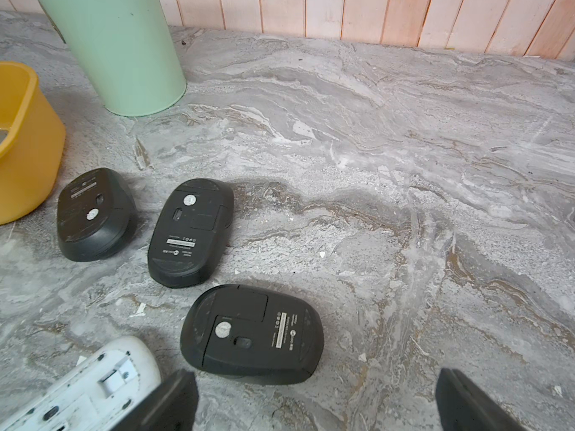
(1) I want to add a text label beside the oval black mouse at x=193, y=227 on its side facing the gripper. Should it go to the left or right of the oval black mouse?
Solution: Right.
(2) Should a hand pushing the oval black mouse toward the gripper rest on its right side, camera's view?
Solution: No.
